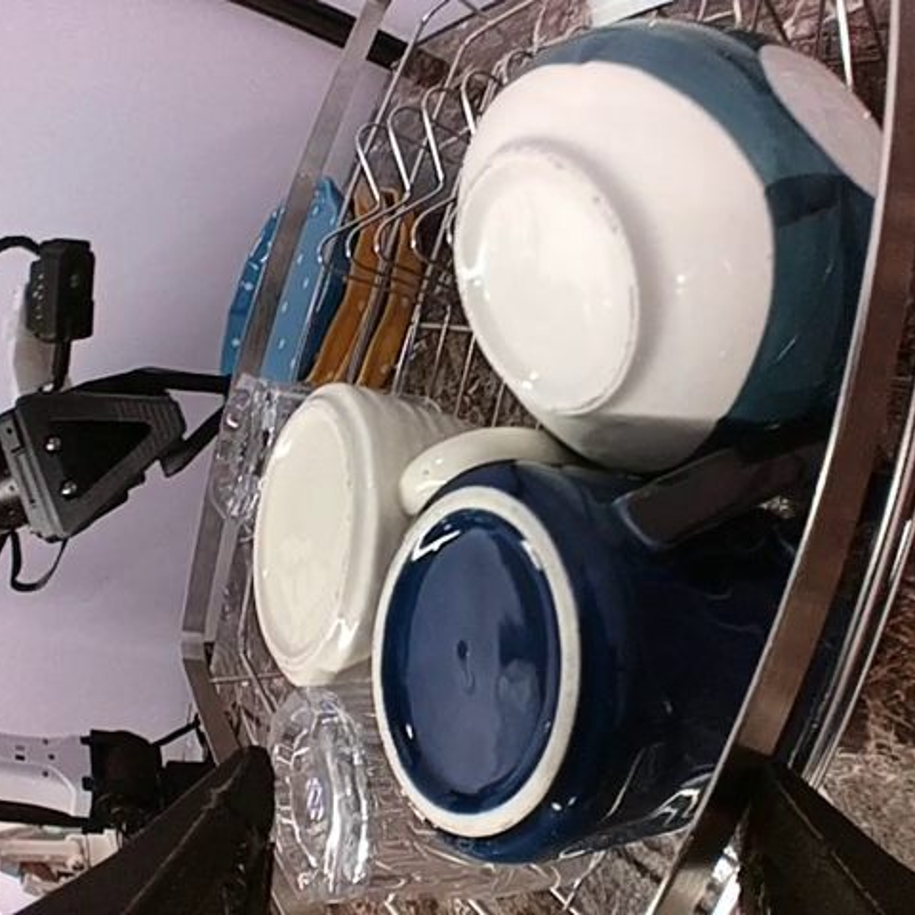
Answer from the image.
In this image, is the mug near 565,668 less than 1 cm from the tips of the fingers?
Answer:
No
